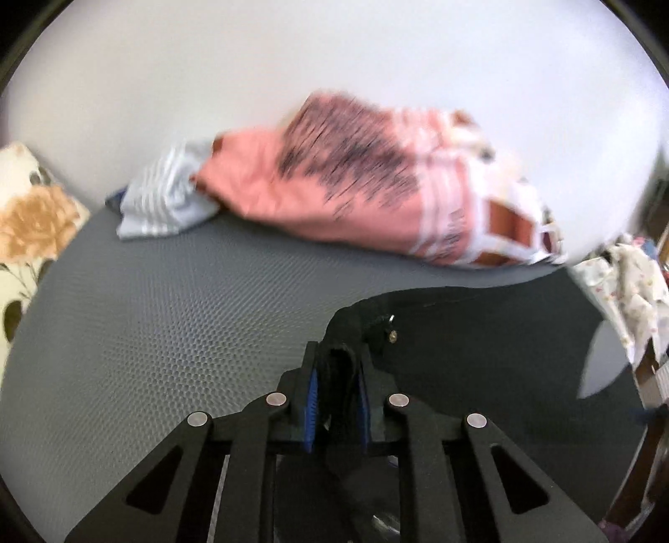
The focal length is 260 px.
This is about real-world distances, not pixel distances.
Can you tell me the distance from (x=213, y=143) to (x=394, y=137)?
0.745 feet

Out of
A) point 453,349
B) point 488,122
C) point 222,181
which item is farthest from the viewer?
point 488,122

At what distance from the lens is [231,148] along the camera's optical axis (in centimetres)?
26.0

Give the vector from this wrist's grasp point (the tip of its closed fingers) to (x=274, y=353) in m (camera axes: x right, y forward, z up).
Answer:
(-0.050, 0.073, -0.025)

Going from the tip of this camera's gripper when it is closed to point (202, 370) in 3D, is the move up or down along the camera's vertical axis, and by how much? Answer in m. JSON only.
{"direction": "down", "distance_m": 0.035}

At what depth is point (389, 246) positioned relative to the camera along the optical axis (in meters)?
0.304

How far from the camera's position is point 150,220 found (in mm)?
250

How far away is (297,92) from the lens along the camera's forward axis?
304 millimetres

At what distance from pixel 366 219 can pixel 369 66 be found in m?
0.262

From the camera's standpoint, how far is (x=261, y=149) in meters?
0.272

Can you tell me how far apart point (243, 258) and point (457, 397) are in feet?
0.832

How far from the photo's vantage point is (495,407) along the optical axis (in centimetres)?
18.1

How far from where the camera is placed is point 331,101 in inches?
11.59

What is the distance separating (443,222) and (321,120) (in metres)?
0.193

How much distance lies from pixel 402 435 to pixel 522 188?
46.6cm

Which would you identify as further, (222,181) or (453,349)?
(222,181)

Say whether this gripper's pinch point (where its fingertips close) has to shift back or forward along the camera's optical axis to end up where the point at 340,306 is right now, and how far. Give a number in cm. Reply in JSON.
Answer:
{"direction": "forward", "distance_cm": 12.4}

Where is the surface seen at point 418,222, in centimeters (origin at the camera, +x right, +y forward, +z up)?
(9.5, 27.6, 6.8)

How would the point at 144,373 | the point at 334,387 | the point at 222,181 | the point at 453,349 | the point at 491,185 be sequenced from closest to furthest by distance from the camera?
the point at 334,387 < the point at 144,373 < the point at 453,349 < the point at 222,181 < the point at 491,185

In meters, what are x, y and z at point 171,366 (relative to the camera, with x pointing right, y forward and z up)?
(-0.133, 0.169, -0.069)

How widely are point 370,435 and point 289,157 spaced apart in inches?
11.52

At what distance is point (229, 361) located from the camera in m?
0.189

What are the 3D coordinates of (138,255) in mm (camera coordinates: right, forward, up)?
(-230, 235, 32)

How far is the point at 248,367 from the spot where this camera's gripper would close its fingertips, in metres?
0.097

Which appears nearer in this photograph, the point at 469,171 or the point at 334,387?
the point at 334,387

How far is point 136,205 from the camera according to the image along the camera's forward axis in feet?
0.803

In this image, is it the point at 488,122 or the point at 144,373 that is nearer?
the point at 144,373
